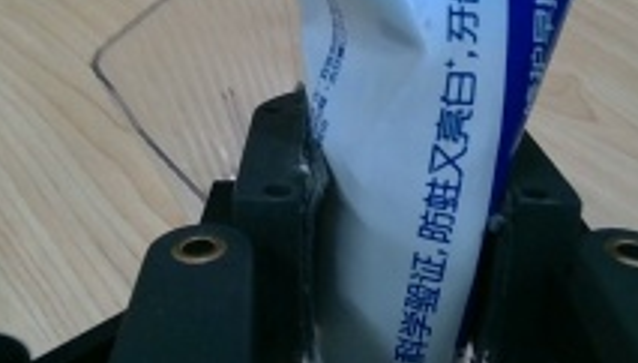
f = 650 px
<question>In this picture, how far from the camera is the spot at x=579, y=88? Measure in cm. No need to be exact. Digits only.</question>
<answer>32</answer>
<question>I'd like the distance from the camera to the spot at x=534, y=184. Measure in cm. No need to be exact. Digits only.</question>
<answer>8</answer>
<question>I'd like the distance from the camera to the spot at x=540, y=223. Measure in cm. No need to be exact. Digits only.</question>
<answer>8</answer>
<question>Judge whether the spot at x=345, y=64 lies more than 10 centimetres away from the camera.</question>
<answer>No.</answer>
<question>How far back from the lens is the spot at x=402, y=343? Measure in cm. No need to be exact. Digits only.</question>
<answer>8</answer>
<question>Give an estimate of the distance between the spot at x=540, y=223 and the spot at x=402, y=343. Measure in cm. No need to be exact. Digits only.</question>
<answer>2</answer>
<question>How far back from the lens is the spot at x=25, y=52? Measure in cm. No need to be exact. Digits only.</question>
<answer>35</answer>
